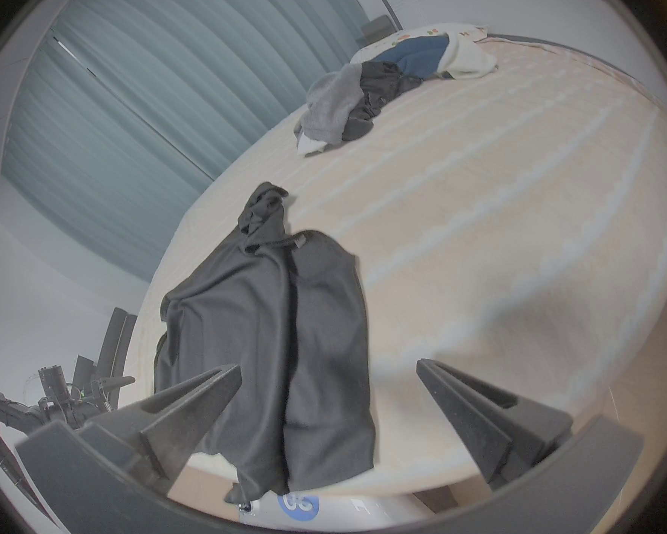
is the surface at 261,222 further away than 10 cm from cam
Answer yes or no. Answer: yes
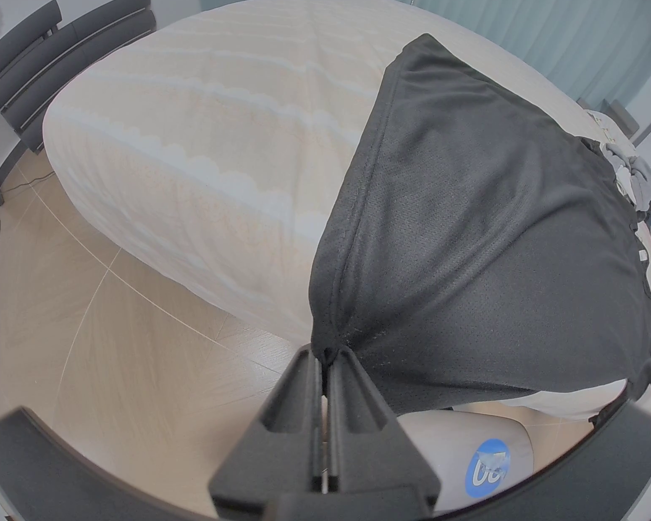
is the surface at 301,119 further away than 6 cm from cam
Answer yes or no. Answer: yes
